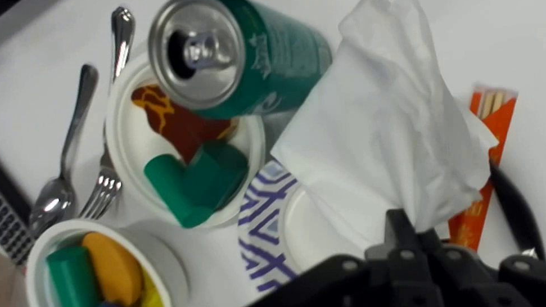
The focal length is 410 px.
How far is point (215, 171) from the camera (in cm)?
30.2
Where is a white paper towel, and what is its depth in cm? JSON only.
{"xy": [380, 147], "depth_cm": 16.4}
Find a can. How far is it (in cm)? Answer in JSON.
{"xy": [240, 59], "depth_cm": 18.9}
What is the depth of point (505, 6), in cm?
26.1
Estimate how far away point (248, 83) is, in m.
0.197
